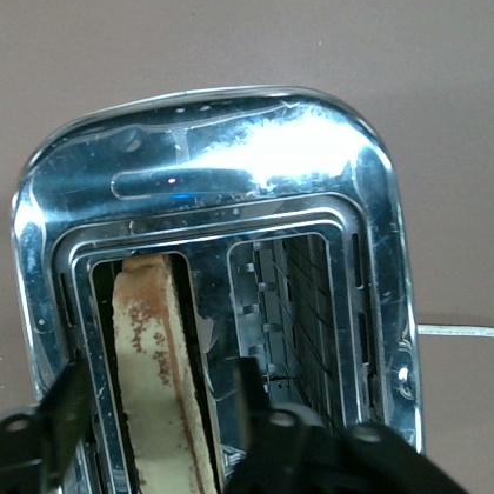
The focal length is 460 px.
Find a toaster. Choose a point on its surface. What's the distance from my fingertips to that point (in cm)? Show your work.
Where the fingertips would meet: pixel (160, 379), depth ≈ 16.4 cm
Toaster: pixel (262, 187), depth ≈ 16.5 cm
Ahead = object depth - fingertip depth = 16.5 - 16.4 = 0.1 cm
Right of the fingertips ≈ 3.7 cm
Down from the fingertips ≈ -6.9 cm
Total distance = √(ahead² + right² + down²) = √(0.1² + 3.7² + (-6.9)²) = 7.8 cm
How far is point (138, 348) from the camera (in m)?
0.140
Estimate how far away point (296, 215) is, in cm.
16.7
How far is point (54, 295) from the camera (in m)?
0.174
